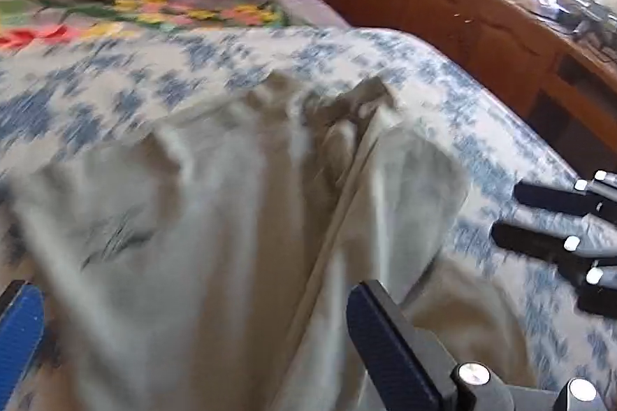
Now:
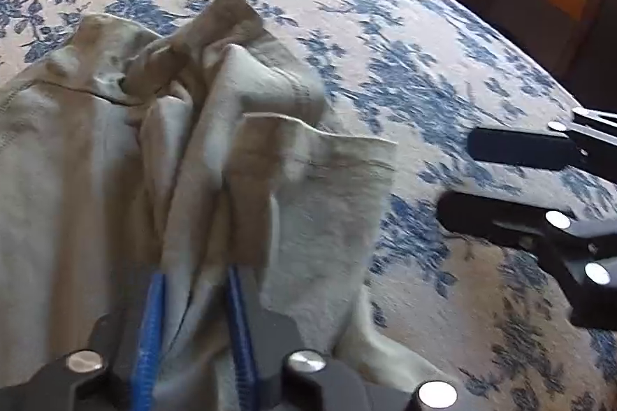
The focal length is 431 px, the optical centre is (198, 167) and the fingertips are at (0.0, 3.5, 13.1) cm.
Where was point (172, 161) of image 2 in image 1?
[347, 156]
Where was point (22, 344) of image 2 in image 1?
[240, 240]
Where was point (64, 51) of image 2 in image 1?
[261, 87]
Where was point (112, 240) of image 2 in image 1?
[303, 193]
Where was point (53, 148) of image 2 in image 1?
[259, 139]
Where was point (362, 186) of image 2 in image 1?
[458, 186]
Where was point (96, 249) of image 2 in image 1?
[294, 195]
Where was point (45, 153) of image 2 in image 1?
[254, 141]
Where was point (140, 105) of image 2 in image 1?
[316, 129]
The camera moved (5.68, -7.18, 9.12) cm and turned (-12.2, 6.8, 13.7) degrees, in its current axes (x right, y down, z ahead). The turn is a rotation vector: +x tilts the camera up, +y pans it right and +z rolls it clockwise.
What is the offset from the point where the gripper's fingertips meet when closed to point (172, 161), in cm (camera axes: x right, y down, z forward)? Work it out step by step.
In image 1: (347, 156)
Lens distortion: small
With the camera's turn undone = (347, 156) rotated by (12.2, -6.8, -13.7) degrees = (279, 35)
Shift in y = 35 - 161 = -126 px
Pixels from centre = 35 - 167 = -132 px
Depth = (focal length · move down - pixels from centre · move ahead) / shift = (431 · (-7.18) - (-132) · 9.12) / (-126) = (-3094.58 - (-1203.84)) / (-126) = -1890.74 / (-126) = 15.0 cm
Right of the camera = (x - centre x) · depth / focal length = (172 - 198) · 15.0 / 431 = -0.9 cm
Down from the camera = (y - centre y) · depth / focal length = (161 - 167) · 15.0 / 431 = -0.2 cm
From the fingertips = (right, down, depth) - fingertips = (-0.9, -0.2, 15.0) - (0.0, 3.5, 13.1) = (-0.9, -3.7, 1.9) cm
Between the fingers? no
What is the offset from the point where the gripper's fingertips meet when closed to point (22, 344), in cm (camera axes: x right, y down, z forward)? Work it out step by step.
In image 1: (240, 240)
Lens distortion: too large to triangulate
Depth ≈ 12.6 cm
Right of the camera ≈ -5.9 cm
Down from the camera ≈ 5.9 cm
From the fingertips = (right, down, depth) - fingertips = (-5.9, 5.9, 12.6) - (0.0, 3.5, 13.1) = (-5.9, 2.4, -0.5) cm
Between the fingers? no
